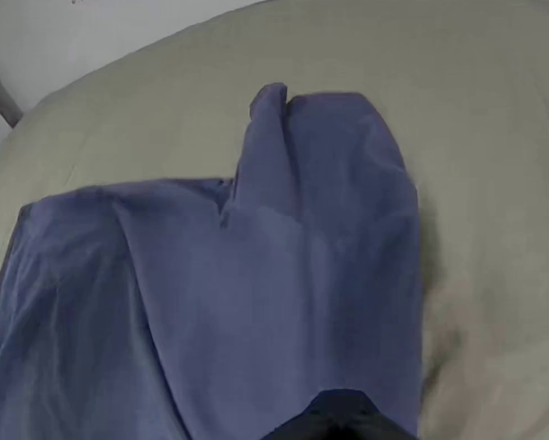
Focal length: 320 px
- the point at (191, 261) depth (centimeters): 24.4
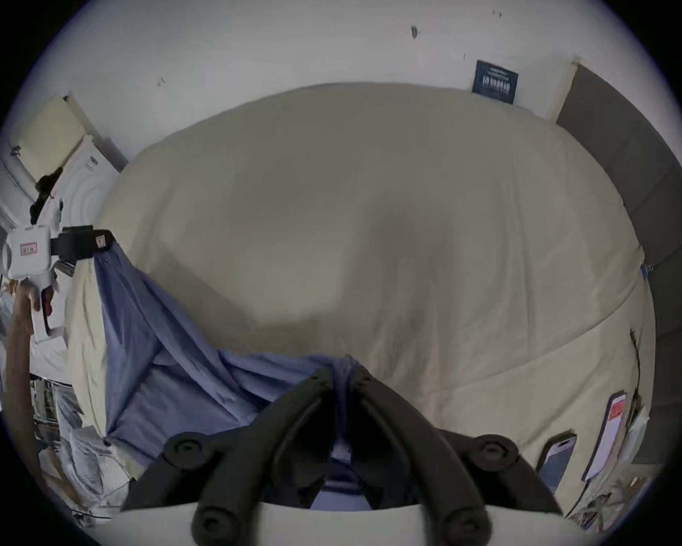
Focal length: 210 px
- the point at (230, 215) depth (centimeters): 29.7
